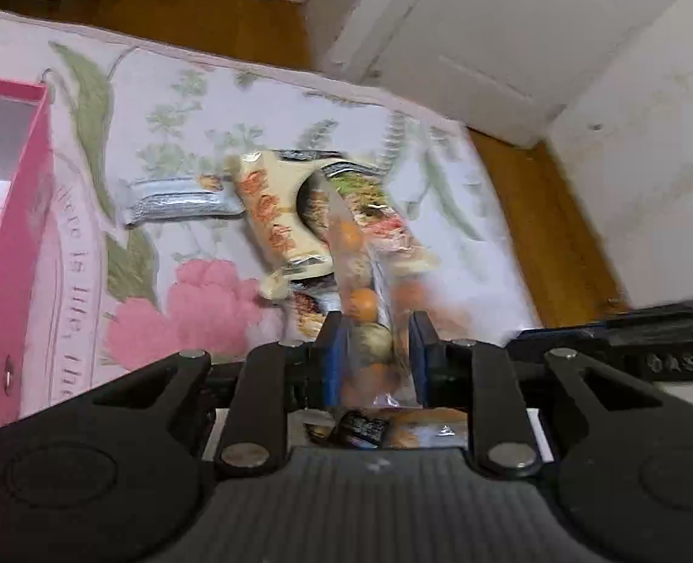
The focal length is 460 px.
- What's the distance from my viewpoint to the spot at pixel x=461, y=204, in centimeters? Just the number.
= 55.7
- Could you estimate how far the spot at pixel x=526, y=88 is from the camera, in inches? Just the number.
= 59.9
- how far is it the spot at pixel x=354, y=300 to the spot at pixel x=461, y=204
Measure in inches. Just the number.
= 16.9
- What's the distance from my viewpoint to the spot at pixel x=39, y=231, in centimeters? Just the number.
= 28.5
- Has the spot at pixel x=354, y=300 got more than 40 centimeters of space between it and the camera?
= no
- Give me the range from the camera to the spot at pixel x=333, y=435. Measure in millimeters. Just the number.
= 326
